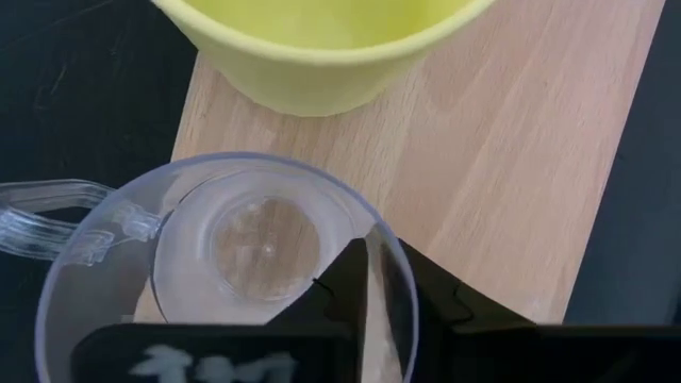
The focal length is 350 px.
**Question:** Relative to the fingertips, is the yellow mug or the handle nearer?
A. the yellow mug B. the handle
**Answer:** A

